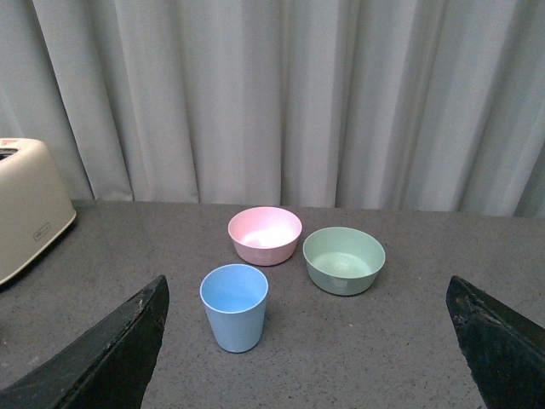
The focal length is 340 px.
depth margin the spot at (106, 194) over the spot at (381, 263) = 244 millimetres
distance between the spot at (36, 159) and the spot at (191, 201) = 277 millimetres
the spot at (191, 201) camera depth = 708 millimetres
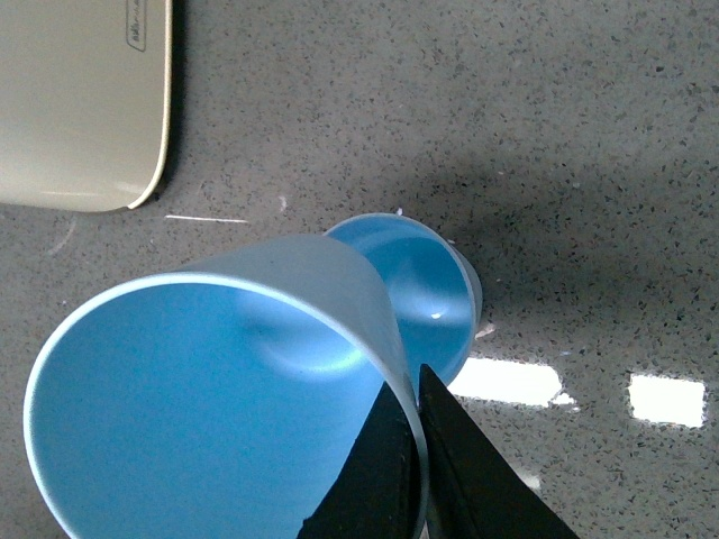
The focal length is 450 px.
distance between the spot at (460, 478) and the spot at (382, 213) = 131 millimetres
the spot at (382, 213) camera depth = 184 millimetres
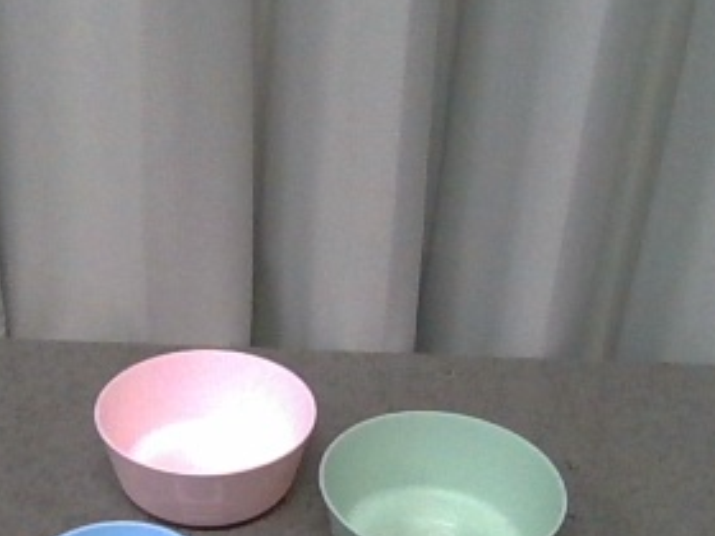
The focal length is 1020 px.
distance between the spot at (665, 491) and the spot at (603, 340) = 193 millimetres
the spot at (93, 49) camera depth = 596 millimetres
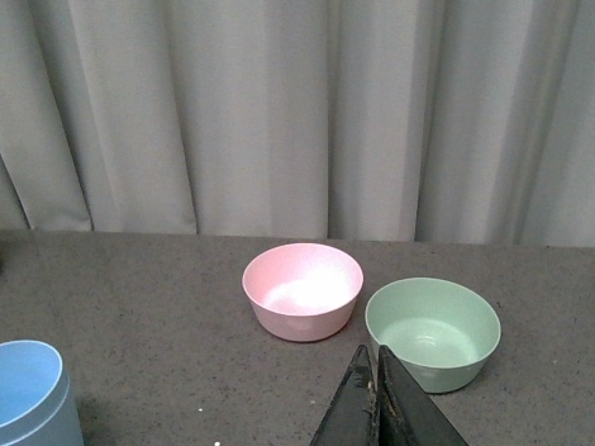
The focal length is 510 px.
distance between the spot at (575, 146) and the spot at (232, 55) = 413 millimetres
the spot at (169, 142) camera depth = 591 millimetres
